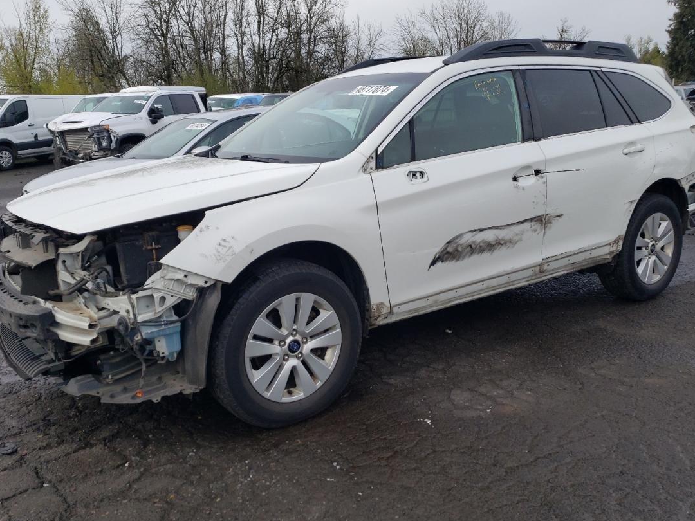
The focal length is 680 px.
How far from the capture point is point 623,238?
17.1 ft

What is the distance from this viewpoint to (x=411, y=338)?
4.96m

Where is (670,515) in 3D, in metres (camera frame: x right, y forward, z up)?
(1.35, 2.86, -1.07)

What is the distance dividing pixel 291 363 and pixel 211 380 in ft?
1.38

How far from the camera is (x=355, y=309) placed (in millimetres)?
3740

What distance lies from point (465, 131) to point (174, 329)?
87.2 inches

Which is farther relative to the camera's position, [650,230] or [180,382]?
[650,230]

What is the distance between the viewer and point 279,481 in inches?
124

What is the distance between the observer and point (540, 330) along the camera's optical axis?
507 cm

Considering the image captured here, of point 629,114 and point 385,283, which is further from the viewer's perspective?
point 629,114

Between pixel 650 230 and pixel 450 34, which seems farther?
pixel 450 34

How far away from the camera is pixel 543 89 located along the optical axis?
4.74 m

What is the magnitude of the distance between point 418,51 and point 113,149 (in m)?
35.0

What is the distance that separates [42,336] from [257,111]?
23.2 feet

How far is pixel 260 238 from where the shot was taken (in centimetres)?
334

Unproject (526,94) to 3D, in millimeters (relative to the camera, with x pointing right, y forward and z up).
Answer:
(1232, 4622, 1139)

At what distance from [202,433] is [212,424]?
4.2 inches

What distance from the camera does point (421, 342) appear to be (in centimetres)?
488

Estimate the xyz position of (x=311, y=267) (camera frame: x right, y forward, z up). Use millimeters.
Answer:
(-188, 3564, -35)

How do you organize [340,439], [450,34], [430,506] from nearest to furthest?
[430,506] → [340,439] → [450,34]

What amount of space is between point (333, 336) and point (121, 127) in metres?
13.4

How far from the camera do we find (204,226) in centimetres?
326

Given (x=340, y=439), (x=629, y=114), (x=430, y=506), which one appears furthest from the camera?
(x=629, y=114)
